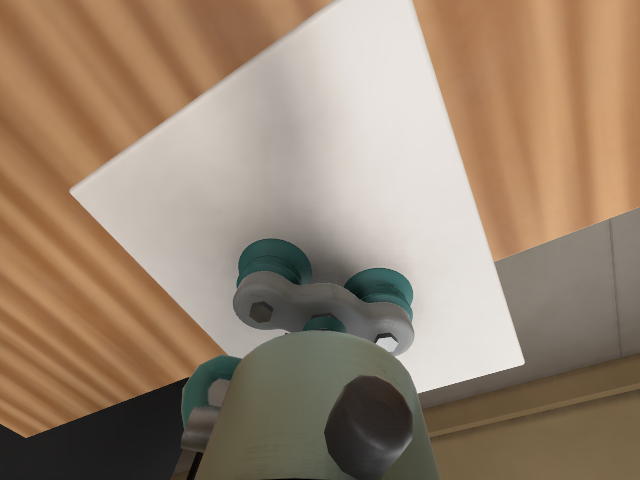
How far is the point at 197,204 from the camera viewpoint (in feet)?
0.356

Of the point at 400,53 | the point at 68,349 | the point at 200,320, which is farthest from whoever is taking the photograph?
the point at 68,349

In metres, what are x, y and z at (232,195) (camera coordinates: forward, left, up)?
(0.106, 0.034, 0.017)

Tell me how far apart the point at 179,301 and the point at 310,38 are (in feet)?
0.401

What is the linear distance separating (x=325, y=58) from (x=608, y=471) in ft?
6.822

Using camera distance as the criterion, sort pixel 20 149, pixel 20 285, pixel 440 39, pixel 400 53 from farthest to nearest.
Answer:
pixel 20 285, pixel 20 149, pixel 440 39, pixel 400 53

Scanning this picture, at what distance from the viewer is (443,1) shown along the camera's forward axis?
0.577 ft

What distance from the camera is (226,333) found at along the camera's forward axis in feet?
0.463

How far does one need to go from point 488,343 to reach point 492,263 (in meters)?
0.048

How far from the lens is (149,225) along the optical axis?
0.114m

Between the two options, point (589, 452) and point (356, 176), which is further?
point (589, 452)

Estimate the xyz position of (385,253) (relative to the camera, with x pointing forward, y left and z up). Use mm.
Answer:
(115, -28, -6)

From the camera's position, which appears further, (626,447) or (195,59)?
(626,447)

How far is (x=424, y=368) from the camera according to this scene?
0.146m

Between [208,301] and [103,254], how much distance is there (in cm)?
22.2

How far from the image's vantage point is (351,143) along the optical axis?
0.095m

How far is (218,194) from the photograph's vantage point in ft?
0.348

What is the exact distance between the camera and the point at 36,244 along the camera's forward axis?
0.275 meters

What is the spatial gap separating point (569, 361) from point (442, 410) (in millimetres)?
757

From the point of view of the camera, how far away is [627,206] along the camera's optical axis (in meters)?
0.234

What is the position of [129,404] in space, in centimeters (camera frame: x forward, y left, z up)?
(76.2, 53.1, -45.9)

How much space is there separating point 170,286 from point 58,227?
231mm

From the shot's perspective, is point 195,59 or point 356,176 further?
point 195,59
